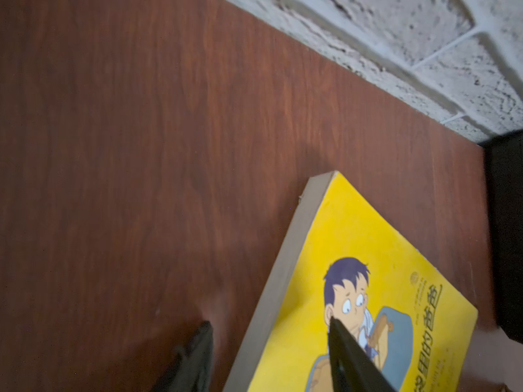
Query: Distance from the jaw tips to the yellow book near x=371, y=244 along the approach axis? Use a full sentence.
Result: Depth-wise, along the approach, the yellow book near x=371, y=244 lies in front of the fingers by 4 centimetres.
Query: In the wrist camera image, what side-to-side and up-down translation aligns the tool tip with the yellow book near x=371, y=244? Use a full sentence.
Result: Before approaching the yellow book near x=371, y=244, the arm must first move 6 centimetres right and 1 centimetre up.
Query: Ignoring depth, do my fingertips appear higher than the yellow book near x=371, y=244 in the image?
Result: No.
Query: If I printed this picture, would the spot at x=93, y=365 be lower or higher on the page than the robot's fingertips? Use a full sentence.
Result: In the picture, the spot at x=93, y=365 appears lower than the robot's fingertips.
